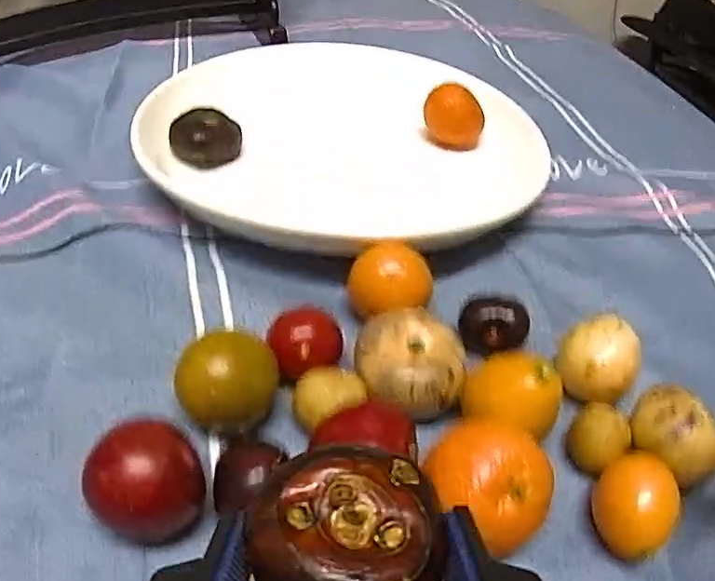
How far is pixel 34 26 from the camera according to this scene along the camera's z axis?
459 mm

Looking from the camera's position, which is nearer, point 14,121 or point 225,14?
point 14,121

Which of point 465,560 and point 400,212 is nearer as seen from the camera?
point 465,560

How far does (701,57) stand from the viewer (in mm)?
1057

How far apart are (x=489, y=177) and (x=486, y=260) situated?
0.08m

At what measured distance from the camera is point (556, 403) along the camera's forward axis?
198 millimetres

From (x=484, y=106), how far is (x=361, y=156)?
10.9 centimetres

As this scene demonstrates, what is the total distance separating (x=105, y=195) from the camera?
0.32 meters

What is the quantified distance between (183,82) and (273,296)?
20.4cm

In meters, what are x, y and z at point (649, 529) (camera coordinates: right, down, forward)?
(0.103, 0.080, 0.168)

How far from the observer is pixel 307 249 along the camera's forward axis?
26.6 cm

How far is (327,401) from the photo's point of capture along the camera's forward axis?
20.4 centimetres

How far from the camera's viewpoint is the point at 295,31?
0.54 m

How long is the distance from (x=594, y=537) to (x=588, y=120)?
1.209 ft

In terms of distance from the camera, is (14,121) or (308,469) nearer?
(308,469)

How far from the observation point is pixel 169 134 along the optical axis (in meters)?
0.33

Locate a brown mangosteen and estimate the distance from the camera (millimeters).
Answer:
(344, 553), 99 millimeters

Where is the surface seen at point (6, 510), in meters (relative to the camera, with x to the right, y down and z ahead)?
(-0.131, 0.077, 0.172)
